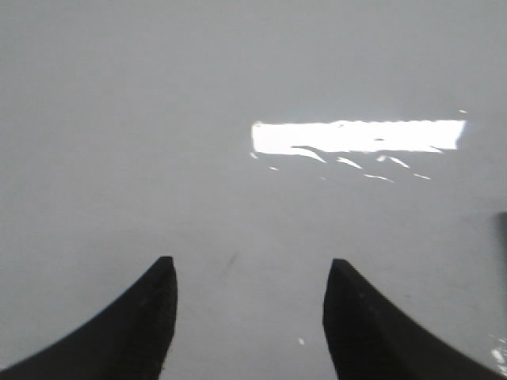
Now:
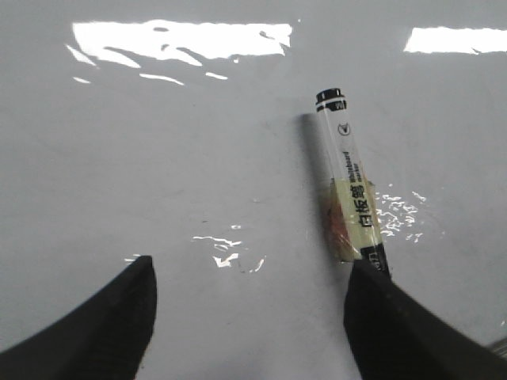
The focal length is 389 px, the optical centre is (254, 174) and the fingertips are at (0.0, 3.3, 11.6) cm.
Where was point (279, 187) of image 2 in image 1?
[478, 276]
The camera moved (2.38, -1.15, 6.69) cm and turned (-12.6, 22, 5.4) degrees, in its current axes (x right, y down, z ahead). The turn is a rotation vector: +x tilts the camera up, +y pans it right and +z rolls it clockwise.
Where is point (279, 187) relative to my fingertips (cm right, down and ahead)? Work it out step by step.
Same point in image 1: (478, 276)
Lens distortion: small, but the shift is too small to rely on once the turn is undone
Depth: about 21.4 cm
Right of the camera = (x - centre x) * depth / focal length = (279 - 254) * 21.4 / 389 = 1.4 cm
Down from the camera = (y - centre y) * depth / focal length = (187 - 174) * 21.4 / 389 = 0.7 cm
From the fingertips = (right, down, depth) - fingertips = (1.4, 0.7, 21.4) - (0.0, 3.3, 11.6) = (1.4, -2.6, 9.8) cm
Would the fingertips close on that exact spot? no
